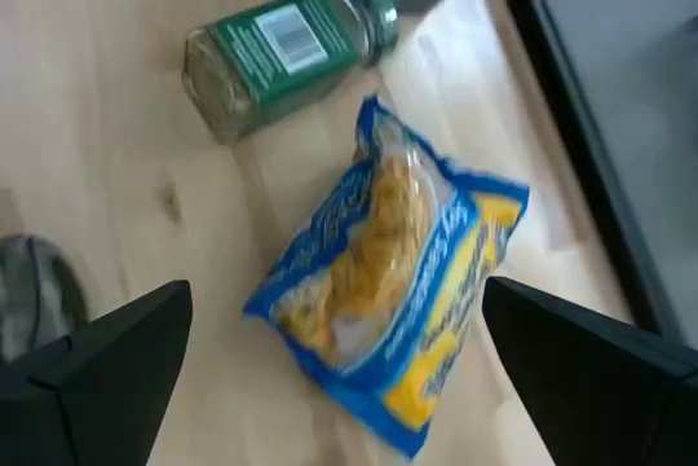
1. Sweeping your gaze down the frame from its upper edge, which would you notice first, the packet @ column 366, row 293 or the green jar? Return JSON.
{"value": "the green jar"}
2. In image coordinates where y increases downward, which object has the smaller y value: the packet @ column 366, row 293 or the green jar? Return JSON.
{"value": "the green jar"}
